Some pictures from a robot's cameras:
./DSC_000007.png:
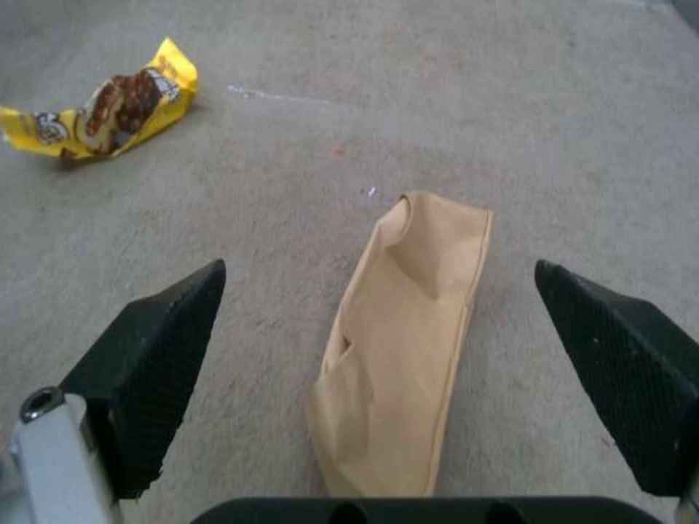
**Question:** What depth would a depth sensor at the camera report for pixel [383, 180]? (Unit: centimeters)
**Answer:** approximately 34.7 cm

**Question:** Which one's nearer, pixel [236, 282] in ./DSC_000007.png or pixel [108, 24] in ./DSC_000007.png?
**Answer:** pixel [236, 282] in ./DSC_000007.png

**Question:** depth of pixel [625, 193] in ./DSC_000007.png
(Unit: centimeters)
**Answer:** approximately 35.7 cm

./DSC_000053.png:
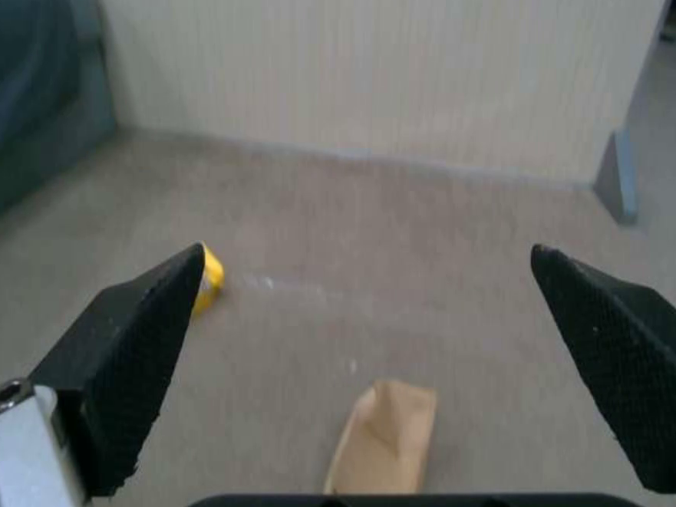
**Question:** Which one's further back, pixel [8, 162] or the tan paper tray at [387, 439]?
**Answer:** pixel [8, 162]

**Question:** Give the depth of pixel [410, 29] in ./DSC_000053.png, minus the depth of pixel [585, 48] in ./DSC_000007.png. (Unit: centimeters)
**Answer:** 28.3 cm

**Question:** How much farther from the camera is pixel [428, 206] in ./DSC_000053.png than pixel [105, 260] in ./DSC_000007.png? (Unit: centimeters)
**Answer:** 51.5 cm

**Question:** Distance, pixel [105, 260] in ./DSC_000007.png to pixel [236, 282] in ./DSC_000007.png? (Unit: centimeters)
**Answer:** approximately 10.9 cm

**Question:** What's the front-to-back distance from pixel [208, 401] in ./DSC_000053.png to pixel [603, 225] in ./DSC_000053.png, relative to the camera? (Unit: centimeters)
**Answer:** approximately 32.6 cm

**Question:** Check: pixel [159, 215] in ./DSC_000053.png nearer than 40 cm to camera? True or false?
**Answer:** false

